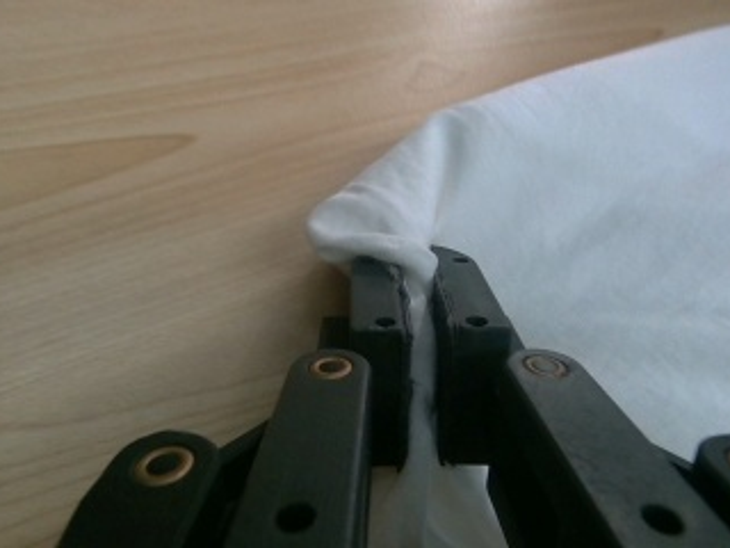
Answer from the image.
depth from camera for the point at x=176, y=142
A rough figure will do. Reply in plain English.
The point at x=176, y=142 has a depth from the camera of 12 cm.
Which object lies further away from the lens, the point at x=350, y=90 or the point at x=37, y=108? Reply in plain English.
For the point at x=350, y=90 versus the point at x=37, y=108, the deeper object is the point at x=350, y=90.
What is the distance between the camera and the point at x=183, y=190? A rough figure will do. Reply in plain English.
From where the picture was taken, the point at x=183, y=190 is about 12 cm away.
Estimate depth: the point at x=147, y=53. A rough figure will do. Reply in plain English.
In camera coordinates, the point at x=147, y=53 has a depth of 13 cm.
